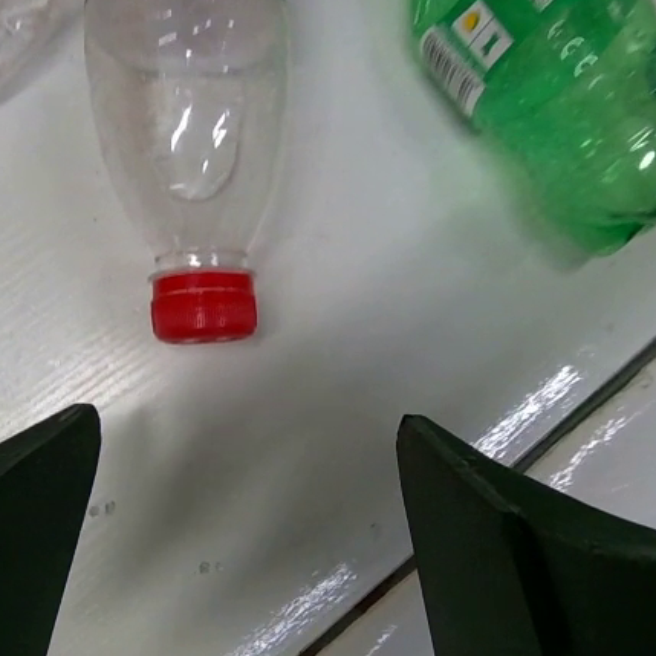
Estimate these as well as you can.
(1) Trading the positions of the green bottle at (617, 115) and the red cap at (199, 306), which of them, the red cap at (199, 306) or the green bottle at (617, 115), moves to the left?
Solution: the green bottle
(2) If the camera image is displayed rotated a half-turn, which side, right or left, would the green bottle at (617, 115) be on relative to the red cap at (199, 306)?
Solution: left
